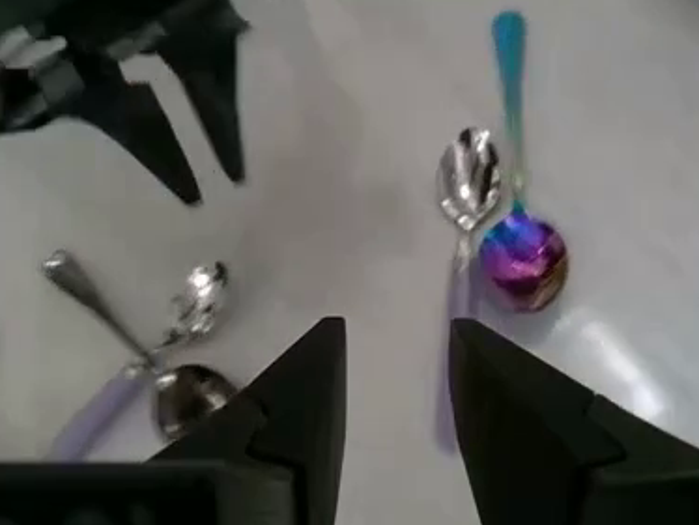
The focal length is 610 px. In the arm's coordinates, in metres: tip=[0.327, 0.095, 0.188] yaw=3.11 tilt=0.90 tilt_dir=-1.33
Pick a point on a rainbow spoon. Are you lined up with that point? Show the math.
Rainbow spoon: pixel (524, 247)
Going straight down, the gripper lands at: (500, 475)
Offset right in the picture ≈ 0.024 m
Offset up in the picture ≈ 0.096 m
Picture right, in the arm's axes = (cos(yaw), sin(yaw)) = (cos(3.11), sin(3.11)) = (-1.000, 0.032)
Picture up, in the arm's axes = (-sin(yaw), cos(yaw)) = (-0.032, -1.000)
Move = offset right * picture right + offset up * picture up = 0.024 * (-1.000, 0.032) + 0.096 * (-0.032, -1.000) = (-0.027, -0.095) m
Goal = tip + move = (0.327, 0.095) + (-0.027, -0.095) = (0.300, 0.000) m
Length of the move = sqrt((-0.027)^2 + (-0.095)^2) = 0.099 m
Lined up (within 0.02 m)? 0.099 >= 0.02, so no
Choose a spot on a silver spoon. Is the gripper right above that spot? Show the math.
Silver spoon: pixel (195, 389)
Going straight down, the gripper lands at: (500, 475)
Offset right in the picture ≈ -0.147 m
Offset up in the picture ≈ 0.044 m
Picture right, in the arm's axes = (cos(yaw), sin(yaw)) = (cos(3.11), sin(3.11)) = (-1.000, 0.032)
Picture up, in the arm's axes = (-sin(yaw), cos(yaw)) = (-0.032, -1.000)
Move = offset right * picture right + offset up * picture up = -0.147 * (-1.000, 0.032) + 0.044 * (-0.032, -1.000) = (0.146, -0.049) m
Goal = tip + move = (0.327, 0.095) + (0.146, -0.049) = (0.473, 0.046) m
Length of the move = sqrt(0.146^2 + (-0.049)^2) = 0.154 m
Lined up (within 0.02 m)? 0.154 >= 0.02, so no
